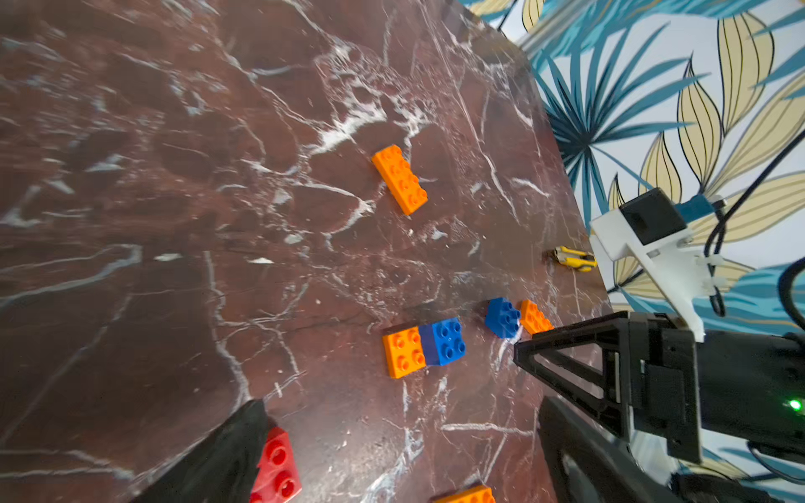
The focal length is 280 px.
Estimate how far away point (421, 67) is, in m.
0.378
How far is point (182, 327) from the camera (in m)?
0.160
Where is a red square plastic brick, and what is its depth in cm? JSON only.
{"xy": [278, 484], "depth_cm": 14.9}
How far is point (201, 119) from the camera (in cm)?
19.4
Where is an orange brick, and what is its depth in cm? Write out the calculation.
Pixel: (392, 166)
Opposite edges: (383, 149), (418, 207)
Apparent span = √((418 - 383)² + (207 - 149)²) = 68 px
True span ≈ 6.3 cm
Distance = focal length · true span / apparent span = 280 · 6.3 / 68 = 25.9 cm
